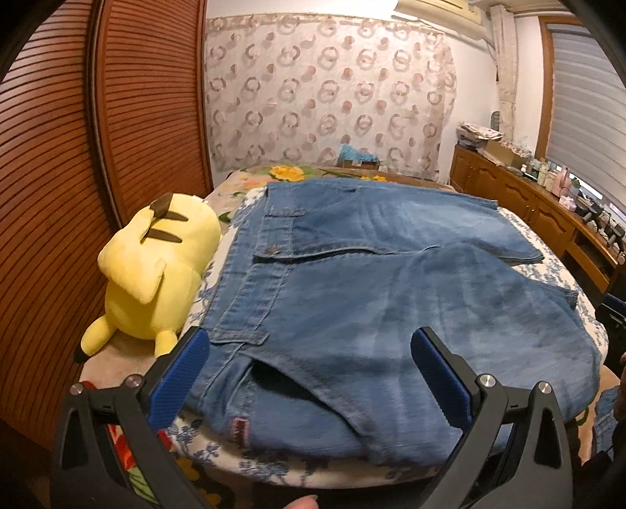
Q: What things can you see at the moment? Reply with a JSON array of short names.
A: ["yellow plush toy", "denim garment", "patterned curtain", "wooden cabinet", "window blind", "curved slatted wooden panel", "gripper jaws"]
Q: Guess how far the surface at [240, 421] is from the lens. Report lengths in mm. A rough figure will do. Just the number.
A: 128
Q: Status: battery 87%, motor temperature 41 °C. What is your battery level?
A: My battery is at 87%.
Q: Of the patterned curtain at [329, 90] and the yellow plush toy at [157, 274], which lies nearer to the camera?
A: yellow plush toy
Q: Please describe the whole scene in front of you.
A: I'm looking at a room where a large blue denim garment is spread out over a floral-patterned cloth, with a yellow plush toy to its left. A curved wooden slatted panel stands on the left, and a wooden cabinet with assorted items on top runs along the right beneath a window with a blind. A pale curtain with a circular pattern hangs at the back.
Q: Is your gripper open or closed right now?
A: My gripper is open, with its two jaws spread well apart.
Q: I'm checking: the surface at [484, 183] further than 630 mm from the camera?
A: Yes.
